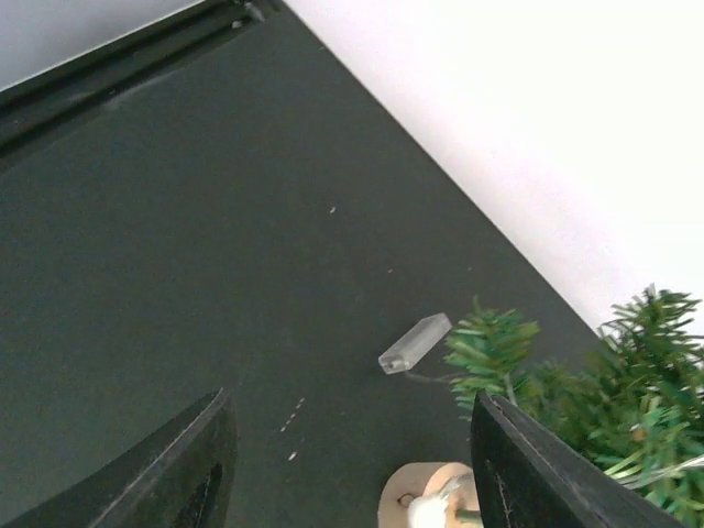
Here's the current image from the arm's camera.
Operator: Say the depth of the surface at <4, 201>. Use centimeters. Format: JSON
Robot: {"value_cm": 27.6}
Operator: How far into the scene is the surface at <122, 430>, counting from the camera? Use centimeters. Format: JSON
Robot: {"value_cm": 26.7}
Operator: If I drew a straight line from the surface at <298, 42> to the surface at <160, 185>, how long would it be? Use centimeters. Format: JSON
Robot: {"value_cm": 27.1}
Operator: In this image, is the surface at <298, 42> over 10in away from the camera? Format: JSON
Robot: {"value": true}
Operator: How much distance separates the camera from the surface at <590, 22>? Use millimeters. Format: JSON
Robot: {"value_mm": 416}
